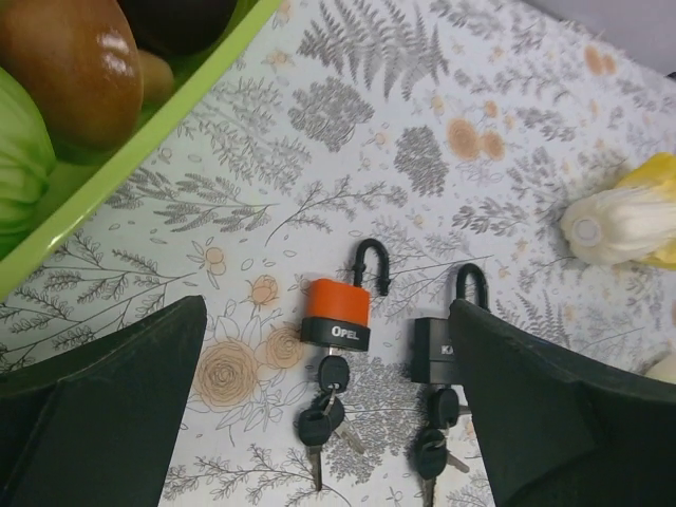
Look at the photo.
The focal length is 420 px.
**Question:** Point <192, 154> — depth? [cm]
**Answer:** Roughly 25.5cm.

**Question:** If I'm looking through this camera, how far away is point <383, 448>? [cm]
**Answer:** I'd estimate 29.7cm.

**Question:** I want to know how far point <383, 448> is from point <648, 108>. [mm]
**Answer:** They're about 614mm apart.

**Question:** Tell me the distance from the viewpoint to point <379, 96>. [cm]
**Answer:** The depth is 33.7cm.

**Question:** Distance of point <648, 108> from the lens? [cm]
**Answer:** It's roughly 58.4cm from the lens.

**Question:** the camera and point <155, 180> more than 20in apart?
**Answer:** no

